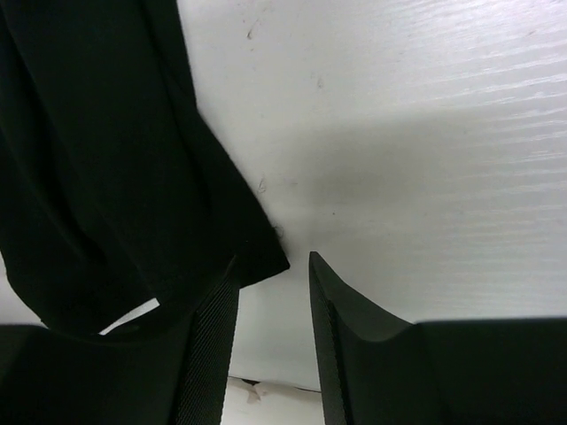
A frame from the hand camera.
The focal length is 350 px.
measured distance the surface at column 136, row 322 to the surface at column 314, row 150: 9.1 centimeters
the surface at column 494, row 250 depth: 12.8 centimeters
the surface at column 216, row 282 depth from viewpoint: 11.0 centimeters
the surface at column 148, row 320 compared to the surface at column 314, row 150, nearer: The surface at column 148, row 320
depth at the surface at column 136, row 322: 8.1 centimeters
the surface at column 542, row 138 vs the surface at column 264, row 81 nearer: The surface at column 542, row 138
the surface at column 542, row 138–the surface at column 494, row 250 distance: 4.2 centimeters
